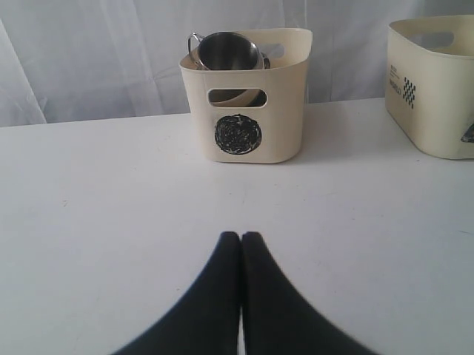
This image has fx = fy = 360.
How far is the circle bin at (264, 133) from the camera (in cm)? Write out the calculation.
Physical size ~ 15.8 cm
Edge pixels: (186, 92), (304, 96)
Size in pixels = sqrt((304 - 186)**2 + (96 - 92)**2) = 118 px
Distance = focal length * physical size / size in pixels = 360 * 15.8 / 118 = 48.2 cm
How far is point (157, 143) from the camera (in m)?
0.62
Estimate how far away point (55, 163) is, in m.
0.59
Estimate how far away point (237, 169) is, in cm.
52.2
